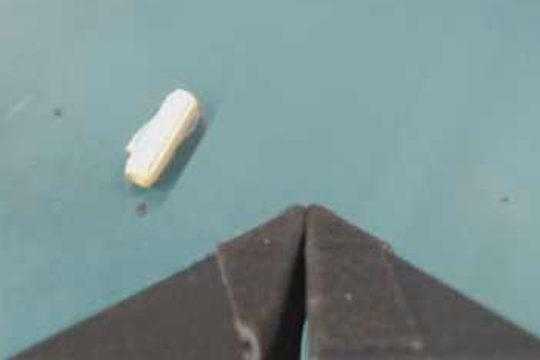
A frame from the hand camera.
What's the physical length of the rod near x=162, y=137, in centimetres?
about 2.5 centimeters
